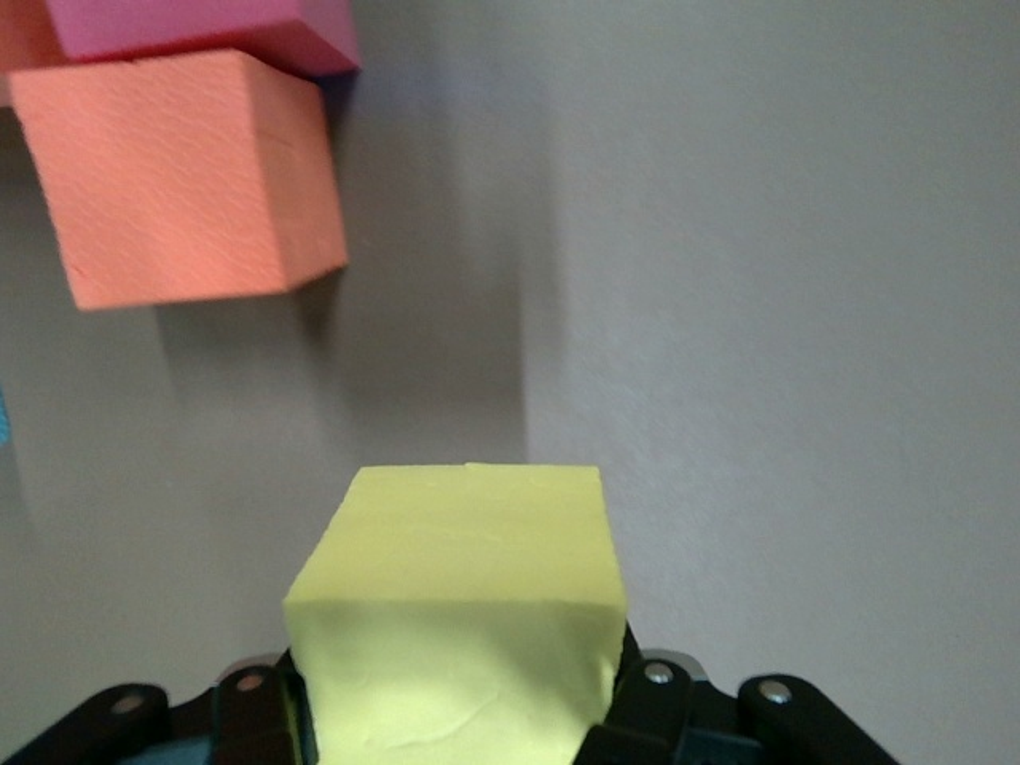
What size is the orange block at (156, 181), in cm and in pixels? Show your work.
Physical size ~ 8.1 cm
Edges: (45, 193), (330, 163)
Apparent size = sqrt((330 - 45)**2 + (193 - 163)**2) = 287 px
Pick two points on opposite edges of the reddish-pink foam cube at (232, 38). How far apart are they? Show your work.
Physical size ~ 8.0 cm
Edges: (59, 38), (354, 38)
Apparent size = 354 - 59 = 295 px
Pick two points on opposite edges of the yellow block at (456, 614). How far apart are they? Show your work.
Physical size ~ 6.1 cm
Edges: (286, 614), (625, 614)
Apparent size = 625 - 286 = 339 px
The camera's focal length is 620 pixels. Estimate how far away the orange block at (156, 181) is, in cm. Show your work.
Depth = focal length * physical size / apparent size = 620 * 8.1 / 287 = 17.5 cm
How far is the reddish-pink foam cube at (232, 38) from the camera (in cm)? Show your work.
Depth = focal length * physical size / apparent size = 620 * 8.0 / 295 = 16.8 cm
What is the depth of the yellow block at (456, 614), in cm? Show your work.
Depth = focal length * physical size / apparent size = 620 * 6.1 / 339 = 11.2 cm
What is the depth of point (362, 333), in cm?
23.3
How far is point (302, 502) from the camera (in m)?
0.25
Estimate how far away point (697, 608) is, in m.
0.27
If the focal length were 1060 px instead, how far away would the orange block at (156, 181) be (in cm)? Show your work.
Depth = focal length * physical size / apparent size = 1060 * 8.1 / 287 = 29.9 cm
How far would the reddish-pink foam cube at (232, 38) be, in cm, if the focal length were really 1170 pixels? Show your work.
Depth = focal length * physical size / apparent size = 1170 * 8.0 / 295 = 31.7 cm
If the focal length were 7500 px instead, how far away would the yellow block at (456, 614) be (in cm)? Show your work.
Depth = focal length * physical size / apparent size = 7500 * 6.1 / 339 = 135.0 cm
